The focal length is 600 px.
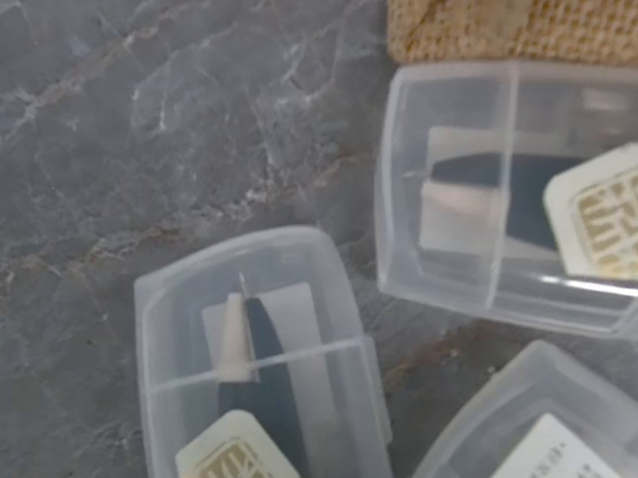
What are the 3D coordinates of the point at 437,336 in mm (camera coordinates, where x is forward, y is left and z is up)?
(123, -25, -20)

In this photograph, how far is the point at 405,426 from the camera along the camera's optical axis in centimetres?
12.0

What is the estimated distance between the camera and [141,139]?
0.136 m

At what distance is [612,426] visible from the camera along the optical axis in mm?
101

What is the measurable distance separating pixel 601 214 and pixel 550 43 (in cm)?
3.4

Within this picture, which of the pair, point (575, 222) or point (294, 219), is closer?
point (575, 222)

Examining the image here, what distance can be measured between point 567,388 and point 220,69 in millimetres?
93

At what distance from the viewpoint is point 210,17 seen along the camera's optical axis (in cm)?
13.9

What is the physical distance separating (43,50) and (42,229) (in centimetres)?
3.7

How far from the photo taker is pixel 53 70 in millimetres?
140

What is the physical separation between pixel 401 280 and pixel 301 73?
0.047m

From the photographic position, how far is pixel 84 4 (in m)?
0.142

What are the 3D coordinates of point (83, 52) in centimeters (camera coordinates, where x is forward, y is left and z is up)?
(14.0, 5.1, 3.7)

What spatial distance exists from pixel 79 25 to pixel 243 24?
3.6 cm

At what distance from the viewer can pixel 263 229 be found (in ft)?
0.426

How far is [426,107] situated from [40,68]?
0.085 m

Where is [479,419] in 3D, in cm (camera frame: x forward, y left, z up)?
(10.4, -2.9, -3.1)

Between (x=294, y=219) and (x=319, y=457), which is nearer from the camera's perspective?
(x=319, y=457)

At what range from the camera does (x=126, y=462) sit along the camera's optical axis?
0.123 metres

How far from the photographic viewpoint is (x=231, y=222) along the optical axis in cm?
13.1
